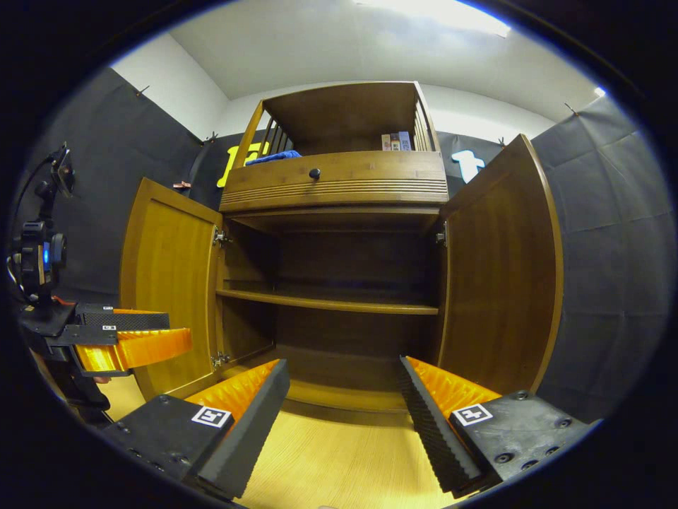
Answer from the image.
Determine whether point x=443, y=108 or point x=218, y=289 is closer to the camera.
That would be point x=218, y=289.
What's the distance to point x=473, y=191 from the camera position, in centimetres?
It's 28.2 centimetres away.
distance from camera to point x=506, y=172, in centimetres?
It's about 19.0 centimetres away.
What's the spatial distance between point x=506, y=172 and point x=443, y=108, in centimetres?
Estimated: 168.0 centimetres.
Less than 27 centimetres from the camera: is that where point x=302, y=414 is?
No
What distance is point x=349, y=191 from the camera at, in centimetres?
Looks like 47.6 centimetres.
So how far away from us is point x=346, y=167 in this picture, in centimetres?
About 49.2 centimetres from the camera.
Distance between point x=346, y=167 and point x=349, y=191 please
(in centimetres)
Just about 7.8 centimetres.
